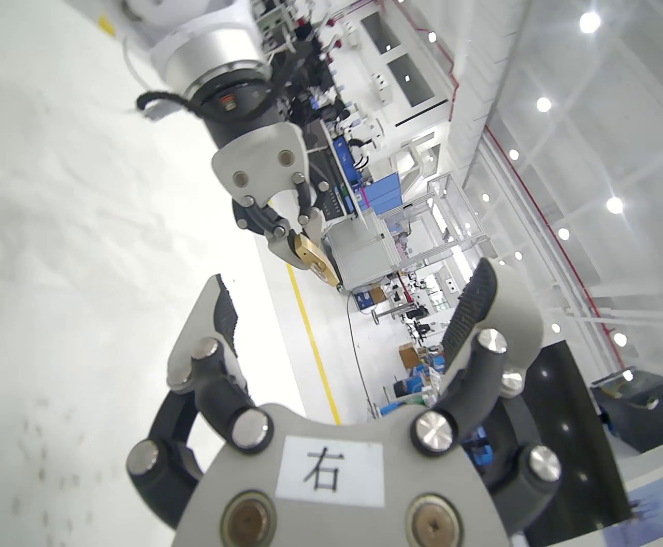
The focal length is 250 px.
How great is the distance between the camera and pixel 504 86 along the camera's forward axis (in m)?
4.08

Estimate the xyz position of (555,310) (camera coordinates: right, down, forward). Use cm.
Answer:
(505.9, 109.6, 541.1)

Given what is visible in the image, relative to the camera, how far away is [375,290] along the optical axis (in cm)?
413.8

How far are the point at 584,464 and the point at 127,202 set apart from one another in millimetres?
2767

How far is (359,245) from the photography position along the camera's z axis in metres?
3.53

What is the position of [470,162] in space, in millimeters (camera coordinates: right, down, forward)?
(3401, -2495, 6056)

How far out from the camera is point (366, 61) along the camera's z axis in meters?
5.70

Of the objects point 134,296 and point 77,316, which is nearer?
point 77,316

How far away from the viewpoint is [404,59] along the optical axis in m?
5.55

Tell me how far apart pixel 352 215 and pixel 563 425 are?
108.34 inches

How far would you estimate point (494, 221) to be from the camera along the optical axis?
615.1 centimetres

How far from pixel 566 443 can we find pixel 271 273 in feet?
8.17

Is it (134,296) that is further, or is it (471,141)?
(471,141)

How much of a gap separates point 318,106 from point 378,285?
335.8cm

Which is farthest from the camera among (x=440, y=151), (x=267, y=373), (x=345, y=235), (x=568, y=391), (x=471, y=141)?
(x=440, y=151)

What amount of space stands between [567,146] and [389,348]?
15.042 ft

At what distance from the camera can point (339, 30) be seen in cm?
565.7

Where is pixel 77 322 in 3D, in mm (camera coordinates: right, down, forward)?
(-235, 55, 206)

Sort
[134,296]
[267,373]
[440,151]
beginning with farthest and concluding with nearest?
[440,151] → [267,373] → [134,296]

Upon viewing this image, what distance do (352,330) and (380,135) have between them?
3.52 meters

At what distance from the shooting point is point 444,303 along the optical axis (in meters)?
5.95

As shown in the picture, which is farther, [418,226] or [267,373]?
[418,226]

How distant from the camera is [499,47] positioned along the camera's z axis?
3389 mm
